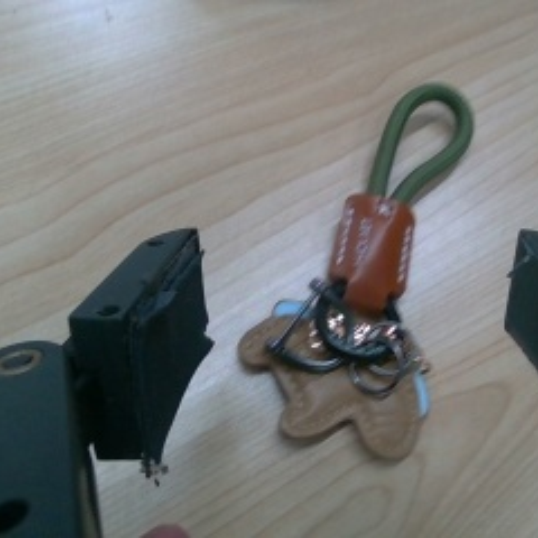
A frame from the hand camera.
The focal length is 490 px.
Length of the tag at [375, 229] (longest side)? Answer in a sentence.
The overall length of the tag at [375, 229] works out to 4.0 centimeters.
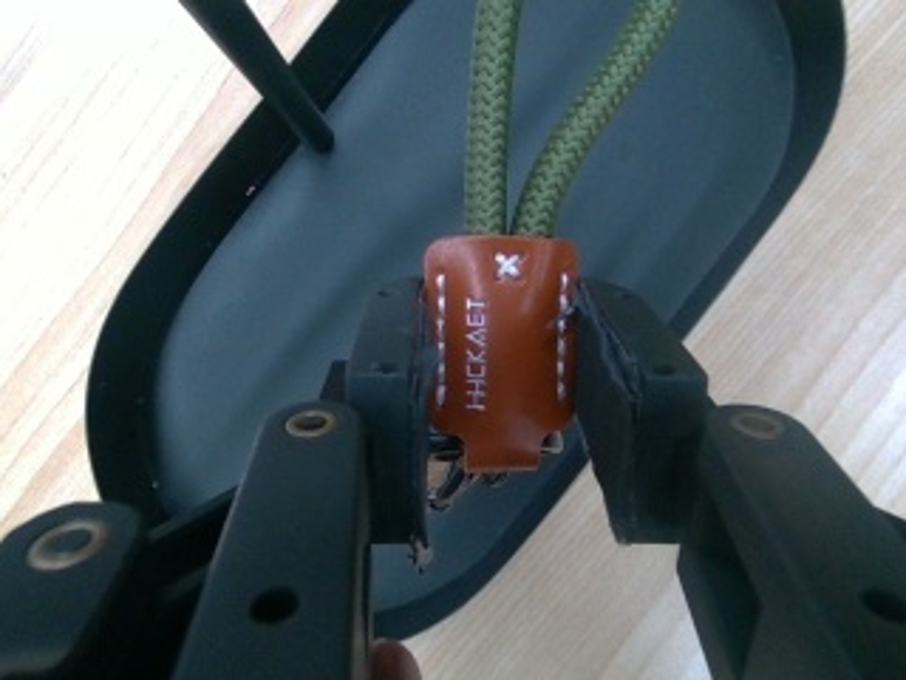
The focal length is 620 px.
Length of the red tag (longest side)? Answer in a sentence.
The overall length of the red tag works out to 3.5 centimeters.
